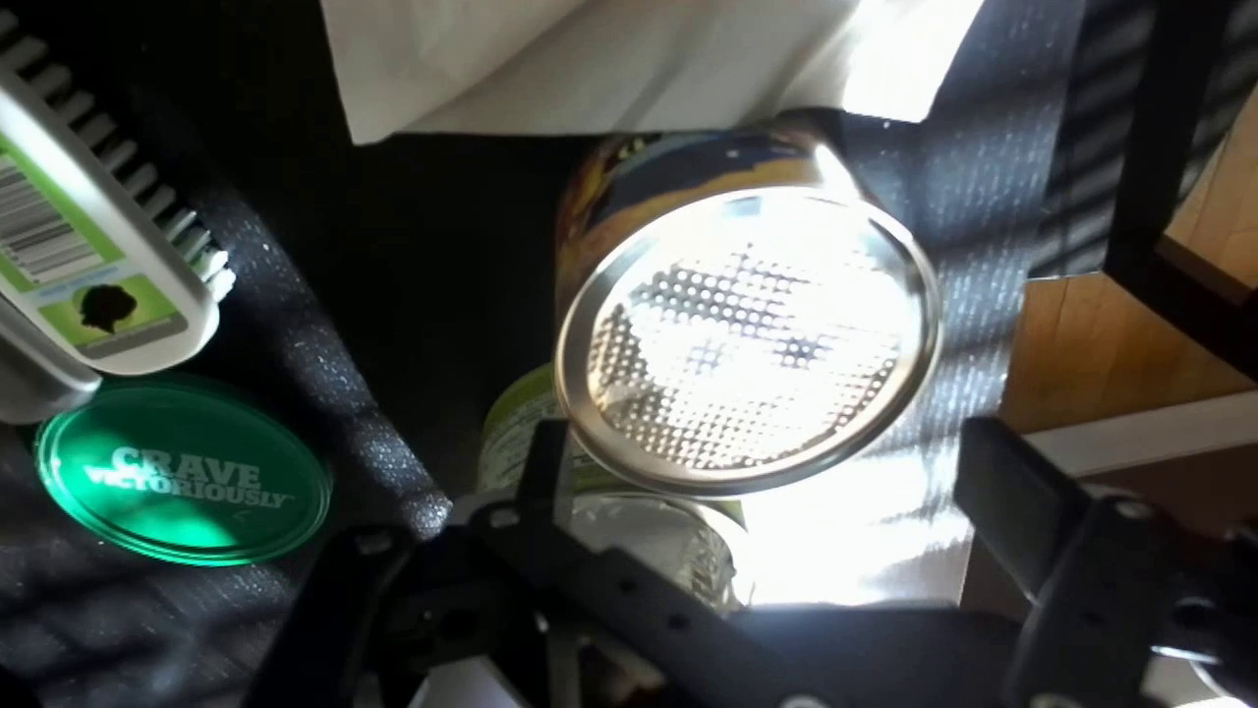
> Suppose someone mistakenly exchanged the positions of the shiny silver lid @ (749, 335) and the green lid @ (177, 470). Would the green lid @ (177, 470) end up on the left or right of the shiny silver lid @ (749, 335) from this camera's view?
Right.
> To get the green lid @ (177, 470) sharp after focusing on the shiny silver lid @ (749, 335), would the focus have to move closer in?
No.
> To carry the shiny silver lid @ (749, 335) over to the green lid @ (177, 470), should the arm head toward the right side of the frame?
No.
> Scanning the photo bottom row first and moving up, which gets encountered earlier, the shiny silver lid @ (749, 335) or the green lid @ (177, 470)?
The green lid.
